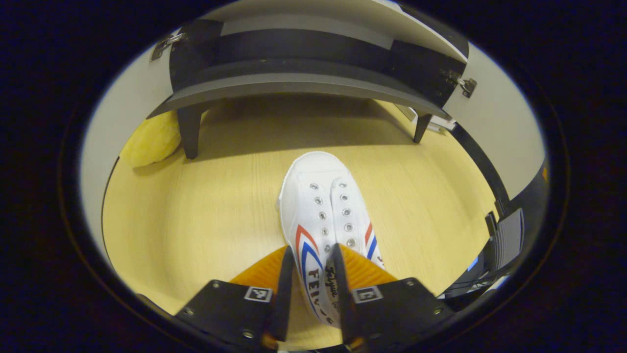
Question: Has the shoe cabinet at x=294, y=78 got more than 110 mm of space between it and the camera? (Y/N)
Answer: Y

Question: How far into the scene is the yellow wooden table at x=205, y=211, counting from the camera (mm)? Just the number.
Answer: 166

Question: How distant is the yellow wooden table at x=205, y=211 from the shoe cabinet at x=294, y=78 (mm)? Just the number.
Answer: 213

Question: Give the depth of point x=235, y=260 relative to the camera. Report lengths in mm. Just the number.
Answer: 138

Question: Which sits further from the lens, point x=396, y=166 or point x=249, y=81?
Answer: point x=396, y=166

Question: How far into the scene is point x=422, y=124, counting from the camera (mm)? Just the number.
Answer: 274

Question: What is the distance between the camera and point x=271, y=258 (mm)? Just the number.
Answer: 109

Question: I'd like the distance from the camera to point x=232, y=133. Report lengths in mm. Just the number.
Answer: 247

